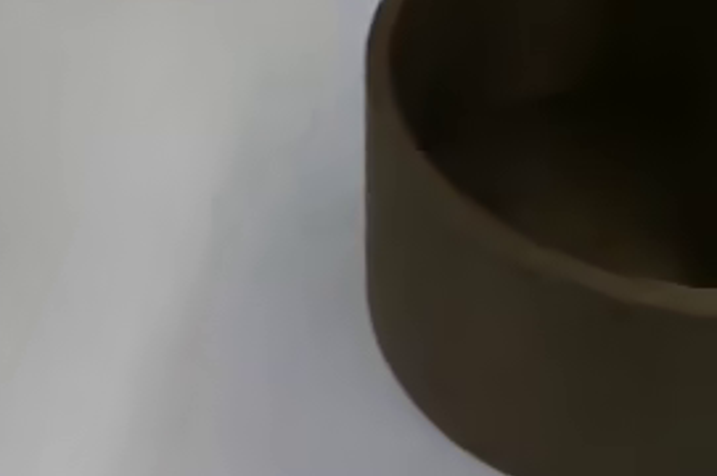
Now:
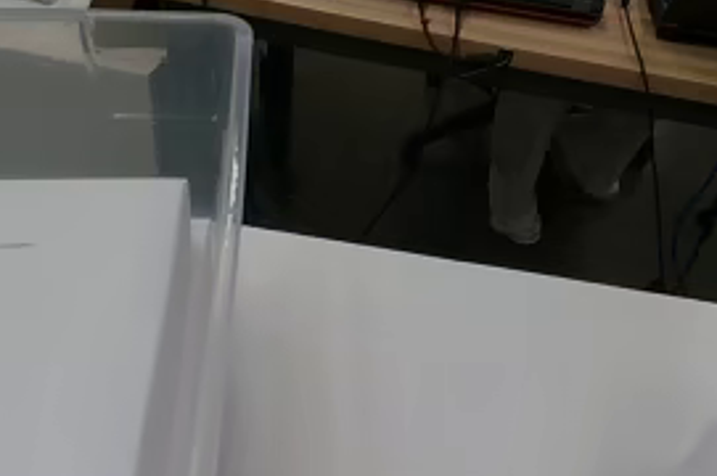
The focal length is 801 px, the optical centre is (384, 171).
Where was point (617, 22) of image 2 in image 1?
out of view
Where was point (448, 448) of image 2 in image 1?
[42, 161]
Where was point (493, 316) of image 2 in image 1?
[119, 33]
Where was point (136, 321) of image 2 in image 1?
out of view
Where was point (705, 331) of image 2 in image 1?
[357, 4]
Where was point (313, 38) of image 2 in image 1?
out of view
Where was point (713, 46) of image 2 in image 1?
out of view
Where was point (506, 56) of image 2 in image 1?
out of view
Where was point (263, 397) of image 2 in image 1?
out of view
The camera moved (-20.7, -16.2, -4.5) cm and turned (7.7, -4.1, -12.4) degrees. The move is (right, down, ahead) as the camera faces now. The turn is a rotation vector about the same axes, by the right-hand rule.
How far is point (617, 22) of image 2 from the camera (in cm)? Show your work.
Same point in image 1: out of view, so can't triangulate
Depth by eye ≈ 111.9 cm
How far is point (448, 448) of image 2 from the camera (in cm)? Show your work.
Same point in image 1: (42, 161)
Lens distortion: small
Without the rotation = (42, 161) rotated by (-7.7, 4.1, 12.4) degrees = (105, 202)
Shift in x = 105 - 448 = -343 px
Pixels from centre = 105 - 384 = -279 px
Depth = (focal length × move right - pixels from centre × move ahead) / shift = (801 × (-20.7) - (-279) × (-4.5)) / (-343) = (-16580.7 - 1255.5) / (-343) = -17836.2 / (-343) = 52.0 cm
